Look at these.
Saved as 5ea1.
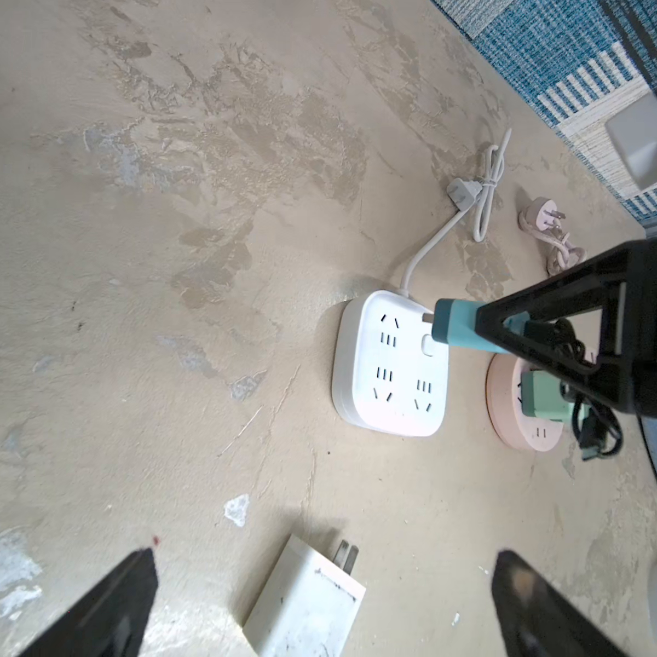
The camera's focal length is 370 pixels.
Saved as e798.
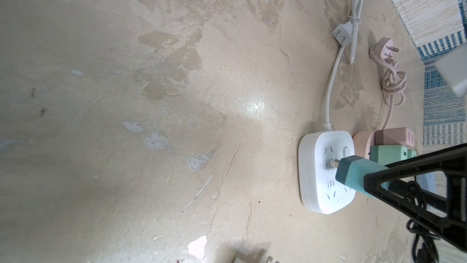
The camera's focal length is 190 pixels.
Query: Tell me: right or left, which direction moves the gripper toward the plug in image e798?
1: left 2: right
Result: 2: right
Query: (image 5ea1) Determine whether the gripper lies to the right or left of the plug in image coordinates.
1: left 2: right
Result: 1: left
